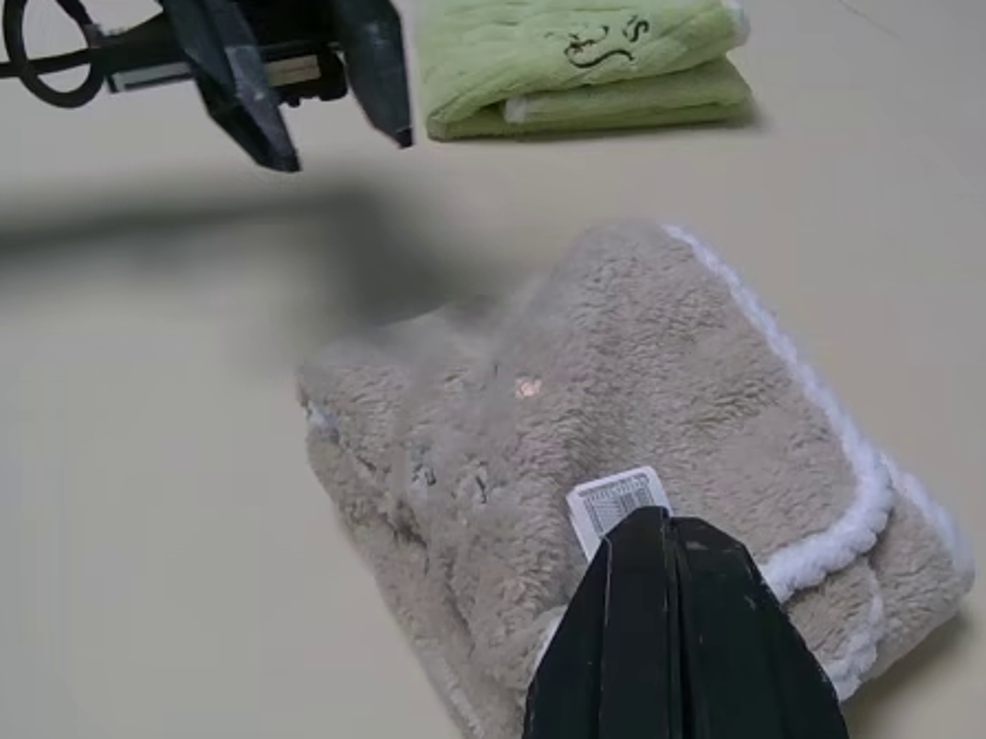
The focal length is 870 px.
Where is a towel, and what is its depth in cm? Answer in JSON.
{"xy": [533, 47], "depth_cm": 45.1}
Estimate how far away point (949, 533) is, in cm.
21.1
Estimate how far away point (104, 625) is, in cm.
21.9
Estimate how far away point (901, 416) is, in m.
0.305
